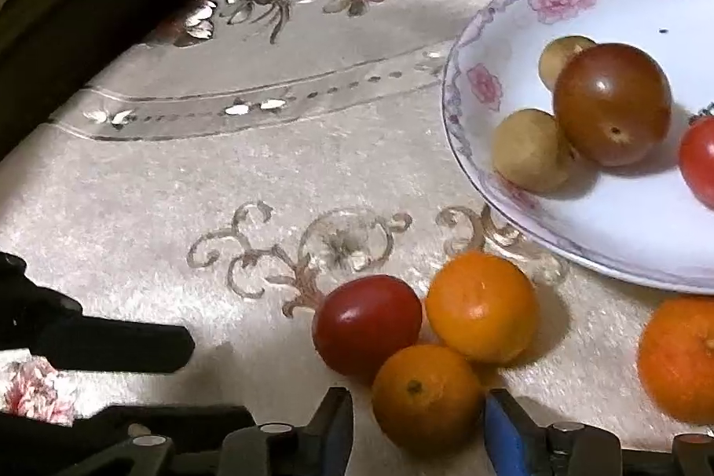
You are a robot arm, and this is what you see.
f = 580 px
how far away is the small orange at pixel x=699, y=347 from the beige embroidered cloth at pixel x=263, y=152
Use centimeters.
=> 20.2 cm
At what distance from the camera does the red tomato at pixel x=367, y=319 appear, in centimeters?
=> 16.9 cm
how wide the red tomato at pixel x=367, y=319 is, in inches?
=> 1.4 in
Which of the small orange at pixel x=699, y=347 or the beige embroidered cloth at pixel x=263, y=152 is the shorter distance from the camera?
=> The small orange
